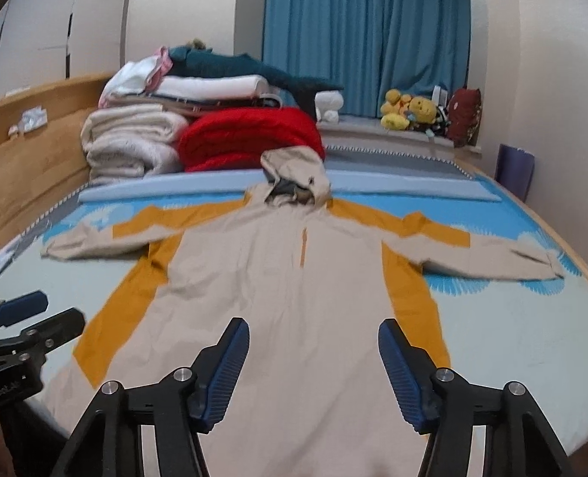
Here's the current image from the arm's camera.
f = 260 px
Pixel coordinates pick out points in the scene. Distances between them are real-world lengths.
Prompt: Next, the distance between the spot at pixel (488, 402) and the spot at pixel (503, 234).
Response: 814mm.

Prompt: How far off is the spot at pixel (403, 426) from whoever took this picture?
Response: 227mm.

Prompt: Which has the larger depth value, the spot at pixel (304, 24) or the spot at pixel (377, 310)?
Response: The spot at pixel (304, 24).

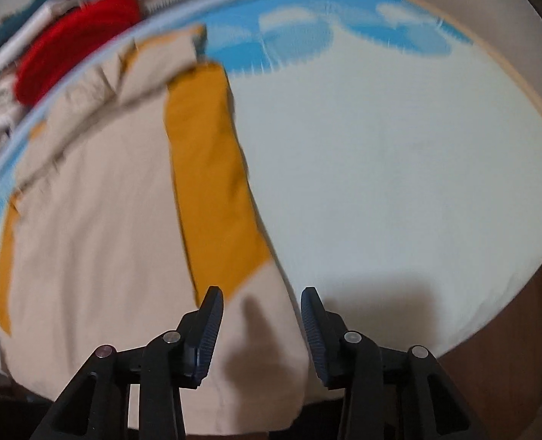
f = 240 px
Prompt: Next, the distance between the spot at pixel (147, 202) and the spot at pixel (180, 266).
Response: 81mm.

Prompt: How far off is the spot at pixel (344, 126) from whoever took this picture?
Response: 228mm.

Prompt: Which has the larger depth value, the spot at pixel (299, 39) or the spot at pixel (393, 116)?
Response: The spot at pixel (299, 39).

